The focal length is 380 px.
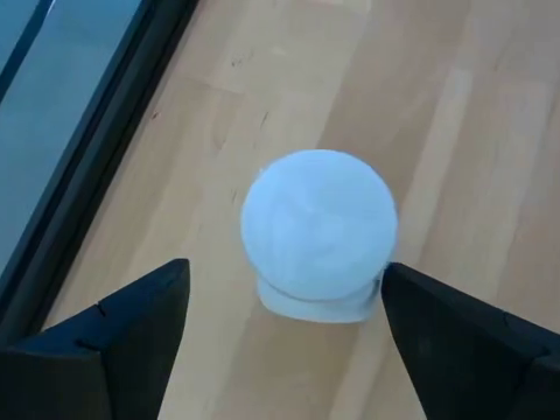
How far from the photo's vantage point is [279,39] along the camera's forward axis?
0.211 meters

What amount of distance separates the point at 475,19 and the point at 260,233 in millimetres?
176

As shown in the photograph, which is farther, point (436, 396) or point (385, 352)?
point (385, 352)

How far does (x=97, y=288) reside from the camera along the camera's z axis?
18.8cm

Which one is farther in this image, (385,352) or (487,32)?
(487,32)

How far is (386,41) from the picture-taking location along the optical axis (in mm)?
200

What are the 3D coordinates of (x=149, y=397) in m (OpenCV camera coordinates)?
(-0.027, 0.039, 0.076)

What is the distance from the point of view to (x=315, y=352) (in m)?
0.167

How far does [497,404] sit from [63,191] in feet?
0.652

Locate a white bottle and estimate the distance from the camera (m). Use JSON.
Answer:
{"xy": [320, 233], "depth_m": 0.095}

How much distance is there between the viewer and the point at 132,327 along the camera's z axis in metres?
0.066

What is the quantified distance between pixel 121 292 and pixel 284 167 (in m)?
0.050

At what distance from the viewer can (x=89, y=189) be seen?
19.4 centimetres

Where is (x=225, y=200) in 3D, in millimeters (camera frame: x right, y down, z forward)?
(-28, -5, 191)

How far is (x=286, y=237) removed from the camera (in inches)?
3.76

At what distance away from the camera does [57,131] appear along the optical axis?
1.198 m

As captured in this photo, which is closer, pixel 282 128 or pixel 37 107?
pixel 282 128

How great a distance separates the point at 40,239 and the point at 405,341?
17.9cm
